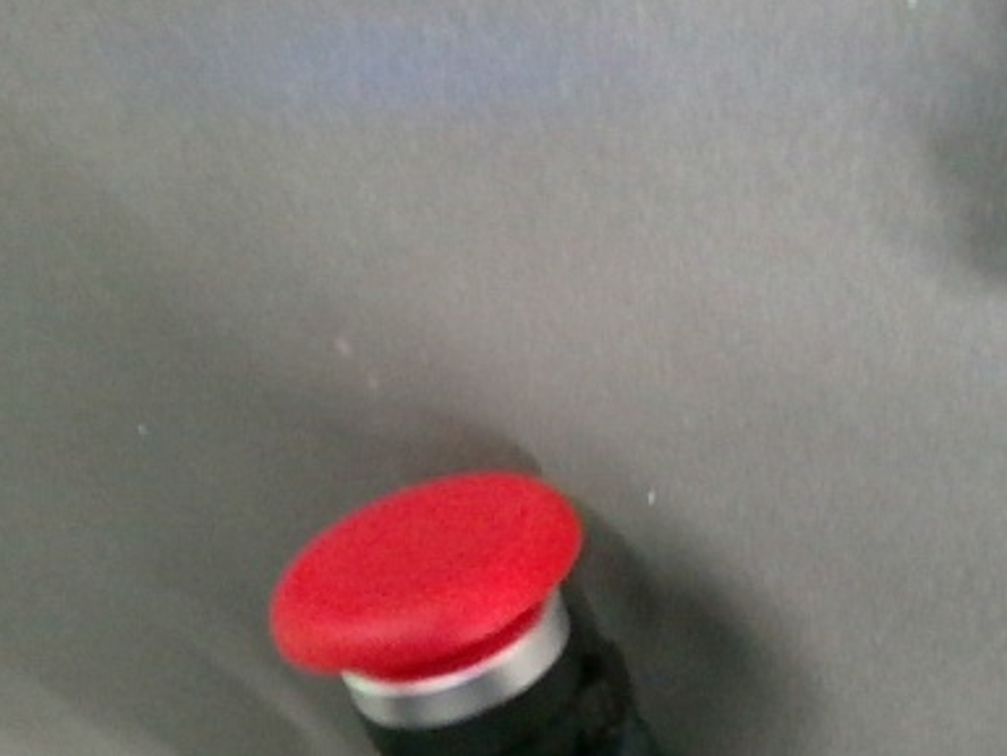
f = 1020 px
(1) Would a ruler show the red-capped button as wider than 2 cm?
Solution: Yes
